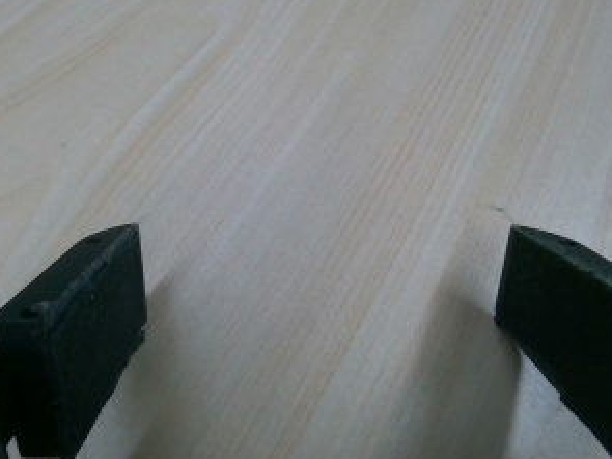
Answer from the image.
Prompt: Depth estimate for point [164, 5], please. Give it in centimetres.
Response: I'd estimate 15.0 cm.

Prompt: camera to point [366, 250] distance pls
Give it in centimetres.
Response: Close to 11.2 cm.

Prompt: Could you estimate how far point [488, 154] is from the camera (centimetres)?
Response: 12.7 cm.

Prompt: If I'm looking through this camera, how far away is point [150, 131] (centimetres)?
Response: 12.5 cm.

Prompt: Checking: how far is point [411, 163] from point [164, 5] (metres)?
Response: roughly 0.100 m

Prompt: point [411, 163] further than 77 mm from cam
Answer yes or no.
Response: Yes

